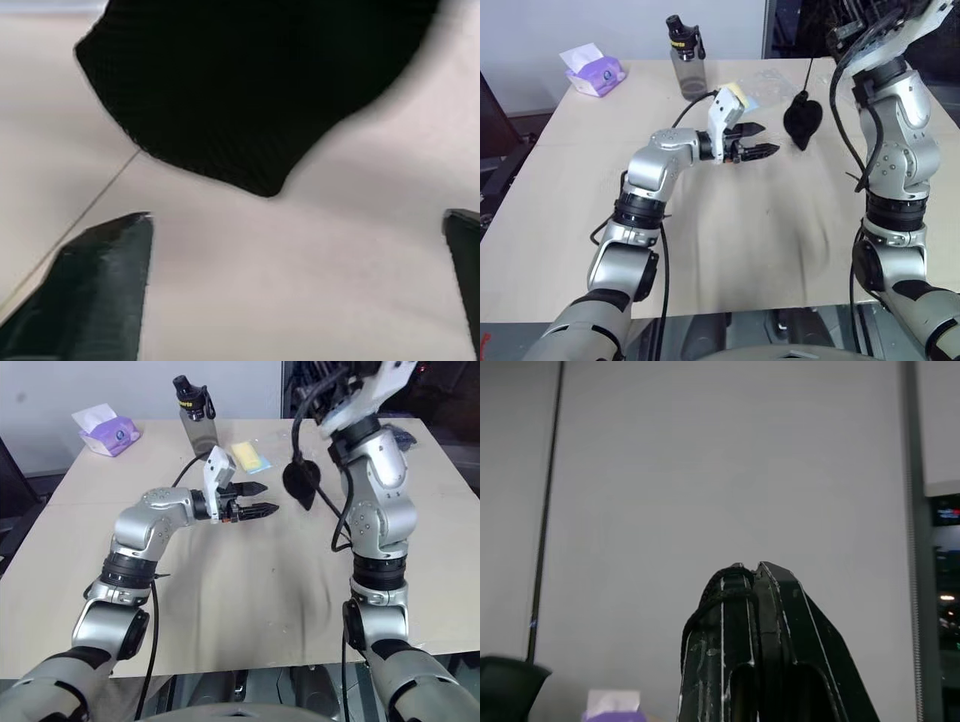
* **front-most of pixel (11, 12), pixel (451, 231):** pixel (451, 231)
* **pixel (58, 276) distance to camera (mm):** 73
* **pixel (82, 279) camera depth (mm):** 72
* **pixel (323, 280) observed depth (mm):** 250
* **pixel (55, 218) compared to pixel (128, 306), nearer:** pixel (128, 306)
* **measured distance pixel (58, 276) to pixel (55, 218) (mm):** 208
